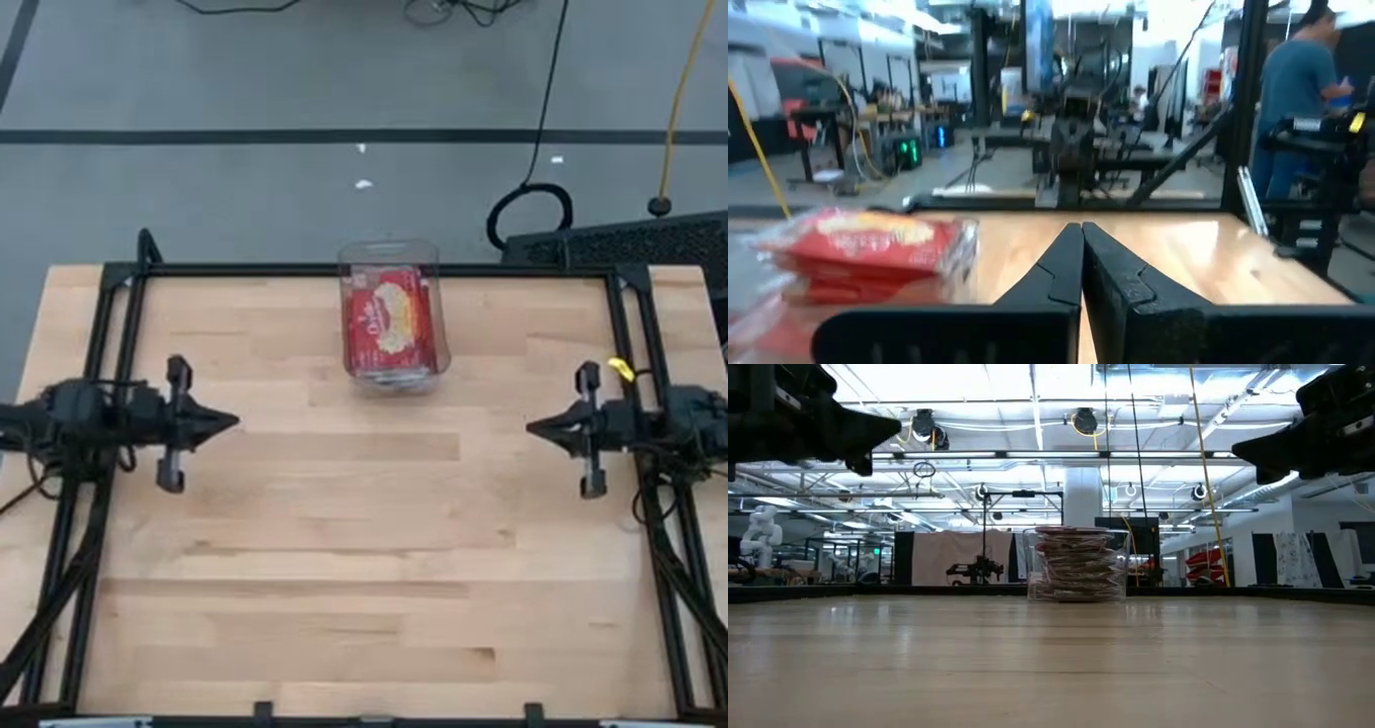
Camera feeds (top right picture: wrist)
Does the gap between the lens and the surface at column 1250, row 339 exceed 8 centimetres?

Nope

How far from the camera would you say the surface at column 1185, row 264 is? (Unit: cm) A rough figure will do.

52

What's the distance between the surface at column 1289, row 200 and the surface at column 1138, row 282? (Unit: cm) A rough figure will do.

87

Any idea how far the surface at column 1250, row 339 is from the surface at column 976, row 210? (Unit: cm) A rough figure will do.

75

